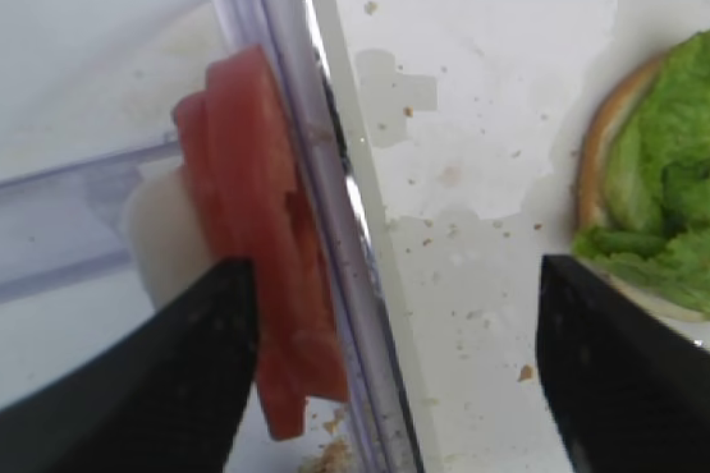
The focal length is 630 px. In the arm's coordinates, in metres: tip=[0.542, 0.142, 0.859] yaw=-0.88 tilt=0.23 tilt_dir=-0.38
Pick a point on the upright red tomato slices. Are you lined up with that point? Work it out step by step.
Upright red tomato slices: at (259, 252)
Where the gripper would land: (344, 183)
Error right in the image ≈ -0.026 m
Error up in the image ≈ 0.007 m (measured in the arm's xy plane; from this camera angle, the point appears below the landing spot)
Image right, in the arm's axes = (cos(yaw), sin(yaw)) = (cos(-0.88), sin(-0.88)) = (0.637, -0.771)
Image up, in the arm's axes = (-sin(yaw), cos(yaw)) = (0.771, 0.637)
Move = error right * image right + error up * image up = -0.026 * (0.637, -0.771) + 0.007 * (0.771, 0.637) = (-0.011, 0.025) m
New position = tip + move = (0.542, 0.142) + (-0.011, 0.025) = (0.531, 0.167) m
Distance to move = sqrt((-0.011)^2 + 0.025^2) = 0.027 m
Lined up (within 0.02 m)? 0.027 >= 0.02, so no
